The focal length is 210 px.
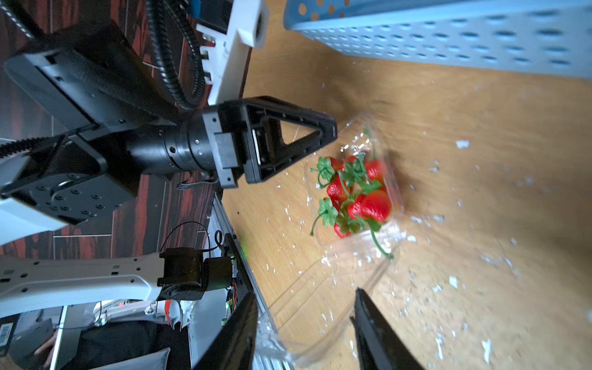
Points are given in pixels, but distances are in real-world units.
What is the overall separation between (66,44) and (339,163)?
8.98 inches

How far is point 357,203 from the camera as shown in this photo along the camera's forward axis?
0.615 ft

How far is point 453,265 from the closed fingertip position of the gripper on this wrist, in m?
0.120

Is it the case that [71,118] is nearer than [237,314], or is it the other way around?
[237,314]

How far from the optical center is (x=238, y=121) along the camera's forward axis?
6.61 inches

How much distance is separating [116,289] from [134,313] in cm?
115.2

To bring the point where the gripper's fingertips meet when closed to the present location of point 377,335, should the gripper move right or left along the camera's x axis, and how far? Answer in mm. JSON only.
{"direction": "right", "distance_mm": 24}

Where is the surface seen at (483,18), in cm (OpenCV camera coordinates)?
(7.2, -5.9, 7.9)

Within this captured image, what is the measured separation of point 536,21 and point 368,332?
0.115m

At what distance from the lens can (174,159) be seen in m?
0.196

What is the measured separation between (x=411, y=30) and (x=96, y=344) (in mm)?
1621

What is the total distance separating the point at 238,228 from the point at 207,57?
38.6 cm

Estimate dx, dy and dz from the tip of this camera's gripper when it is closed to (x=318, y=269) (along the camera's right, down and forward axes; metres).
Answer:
(0.026, 0.049, 0.163)

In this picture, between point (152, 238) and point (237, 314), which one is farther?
point (152, 238)

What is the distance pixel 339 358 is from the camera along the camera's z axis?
21.9cm

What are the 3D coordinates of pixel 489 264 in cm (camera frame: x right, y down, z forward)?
(12.1, 4.7, 12.9)

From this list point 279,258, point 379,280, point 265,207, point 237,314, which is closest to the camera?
point 237,314

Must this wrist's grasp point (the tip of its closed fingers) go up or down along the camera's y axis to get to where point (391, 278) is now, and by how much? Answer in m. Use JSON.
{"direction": "down", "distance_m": 0.026}

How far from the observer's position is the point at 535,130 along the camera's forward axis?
118mm

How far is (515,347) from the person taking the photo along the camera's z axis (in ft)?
0.385

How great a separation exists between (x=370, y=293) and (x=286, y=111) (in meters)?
0.173

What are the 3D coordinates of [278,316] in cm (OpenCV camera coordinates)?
(-2.9, 19.3, 32.4)

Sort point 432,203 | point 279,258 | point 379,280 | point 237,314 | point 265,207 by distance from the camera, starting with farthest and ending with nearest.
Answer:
point 265,207 > point 279,258 > point 379,280 > point 432,203 > point 237,314

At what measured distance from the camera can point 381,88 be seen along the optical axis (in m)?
0.204

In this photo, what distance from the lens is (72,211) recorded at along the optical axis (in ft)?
0.640

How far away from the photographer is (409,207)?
0.568ft

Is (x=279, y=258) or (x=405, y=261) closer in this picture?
(x=405, y=261)
